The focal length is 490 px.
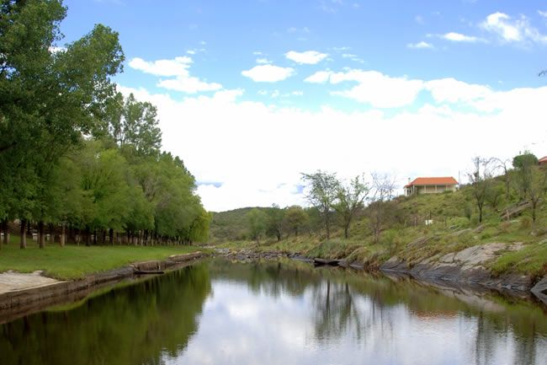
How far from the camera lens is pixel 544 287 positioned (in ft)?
96.7

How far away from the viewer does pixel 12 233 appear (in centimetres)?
6350

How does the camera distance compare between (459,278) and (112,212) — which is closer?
(459,278)

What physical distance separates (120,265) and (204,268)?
1691cm

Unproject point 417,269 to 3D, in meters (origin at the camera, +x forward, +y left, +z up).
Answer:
(46.78, -13.83, -8.30)

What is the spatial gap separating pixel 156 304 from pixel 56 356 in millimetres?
12413

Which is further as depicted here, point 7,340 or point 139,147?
point 139,147

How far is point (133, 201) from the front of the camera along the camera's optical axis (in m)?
60.5

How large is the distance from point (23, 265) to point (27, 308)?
8.02m

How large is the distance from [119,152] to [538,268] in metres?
55.2

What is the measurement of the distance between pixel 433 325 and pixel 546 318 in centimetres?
516

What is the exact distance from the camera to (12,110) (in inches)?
869

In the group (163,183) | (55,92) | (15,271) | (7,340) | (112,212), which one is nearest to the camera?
(7,340)

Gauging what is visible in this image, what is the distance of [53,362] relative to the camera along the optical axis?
15.1 metres

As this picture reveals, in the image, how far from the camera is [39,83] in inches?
901

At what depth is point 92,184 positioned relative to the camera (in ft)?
174

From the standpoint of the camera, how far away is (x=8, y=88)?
21.6 metres

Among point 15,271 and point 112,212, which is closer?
point 15,271

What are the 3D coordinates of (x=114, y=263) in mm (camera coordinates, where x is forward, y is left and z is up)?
(43531, 14215, -7201)

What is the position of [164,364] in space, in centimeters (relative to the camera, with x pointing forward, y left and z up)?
(1487, 332, -553)

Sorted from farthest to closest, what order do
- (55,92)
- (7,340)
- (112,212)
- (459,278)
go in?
(112,212) → (459,278) → (55,92) → (7,340)

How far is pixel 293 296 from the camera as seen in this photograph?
33.5 meters

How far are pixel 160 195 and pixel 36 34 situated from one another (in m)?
52.1
